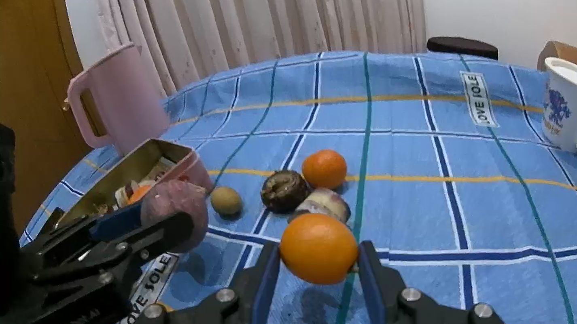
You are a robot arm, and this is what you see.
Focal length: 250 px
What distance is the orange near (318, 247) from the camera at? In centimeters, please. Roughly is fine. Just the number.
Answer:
11
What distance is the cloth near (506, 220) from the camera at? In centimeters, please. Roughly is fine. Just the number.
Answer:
14
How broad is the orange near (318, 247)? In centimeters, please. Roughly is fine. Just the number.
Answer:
4
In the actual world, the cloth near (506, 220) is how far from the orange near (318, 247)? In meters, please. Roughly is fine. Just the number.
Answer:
0.15
